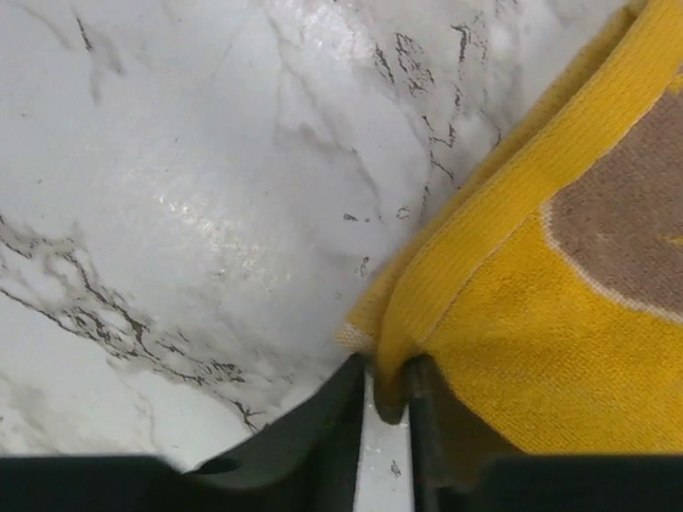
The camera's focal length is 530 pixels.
The forward distance from the fingertips along the approach axis to the towel at (656, 301) is 1.1 centimeters.
Aligning the TCP with the towel at (656, 301) requires a shift to the right.
